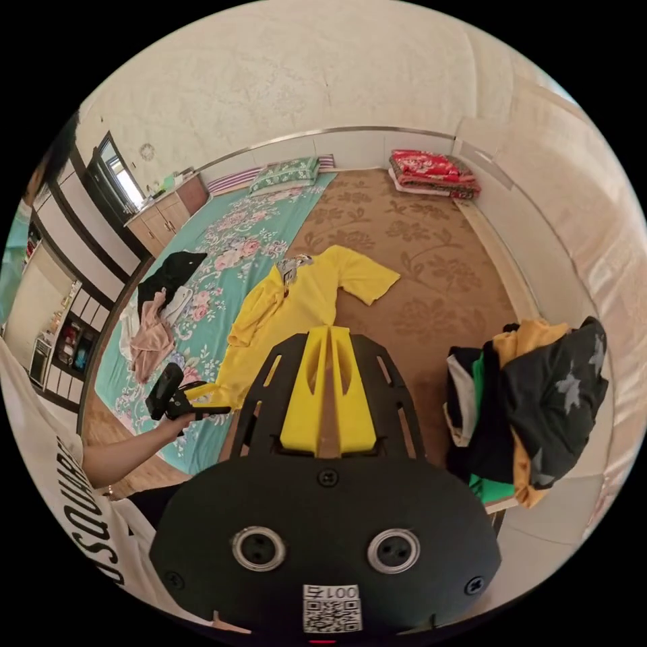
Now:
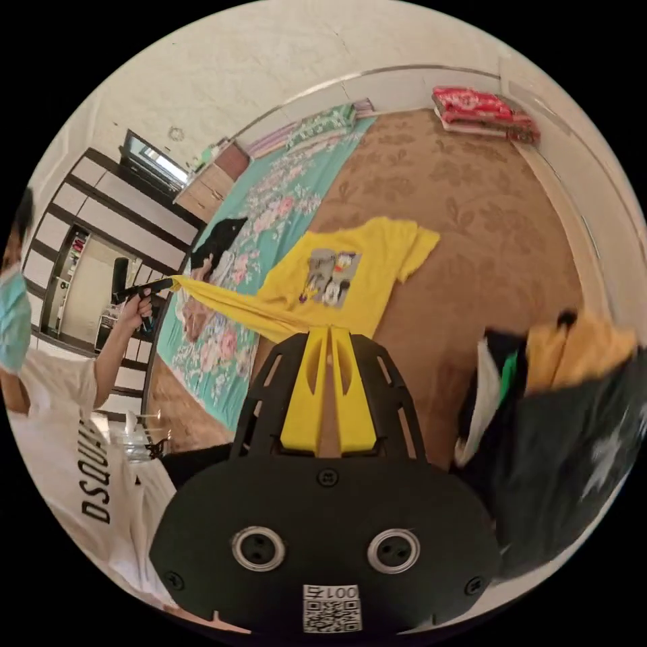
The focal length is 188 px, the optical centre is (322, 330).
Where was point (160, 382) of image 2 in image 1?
[93, 428]
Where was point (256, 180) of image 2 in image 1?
[215, 218]
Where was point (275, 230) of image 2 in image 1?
[240, 270]
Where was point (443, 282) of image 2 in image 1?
[405, 320]
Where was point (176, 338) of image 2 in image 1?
[119, 378]
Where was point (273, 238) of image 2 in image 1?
[239, 278]
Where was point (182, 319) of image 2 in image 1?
[128, 356]
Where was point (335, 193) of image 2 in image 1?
[301, 241]
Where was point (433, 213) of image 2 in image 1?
[390, 264]
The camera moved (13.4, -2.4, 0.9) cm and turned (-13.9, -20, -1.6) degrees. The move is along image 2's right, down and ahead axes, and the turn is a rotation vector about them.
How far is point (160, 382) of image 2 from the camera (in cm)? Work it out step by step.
In image 1: (93, 428)
Lens distortion: too large to triangulate
Depth ≈ 247.8 cm
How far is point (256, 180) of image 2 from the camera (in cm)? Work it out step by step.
In image 1: (215, 218)
Lens distortion: too large to triangulate
Depth ≈ 124.3 cm
